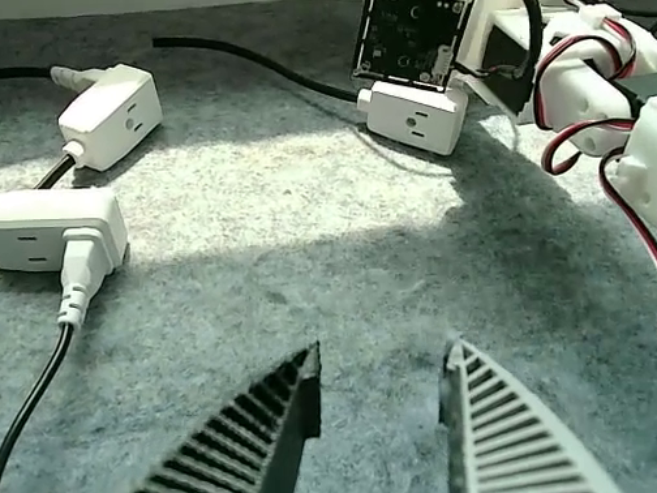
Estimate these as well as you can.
how far away is the surface at 63,232 from the camera in this shot
In cm, please. -> around 23 centimeters
How far is the surface at 584,159 from where the picture was taken (cm)? -> around 33 centimeters
Check: the surface at 106,476 nearer than 30 centimeters to camera? Return a boolean. -> true
Estimate, in the real 3D scene, the distance from the surface at 398,305 to the surface at 593,104. In cm, please. -> around 11 centimeters
What's the camera depth reading for the surface at 593,104 (cm)? -> around 22 centimeters
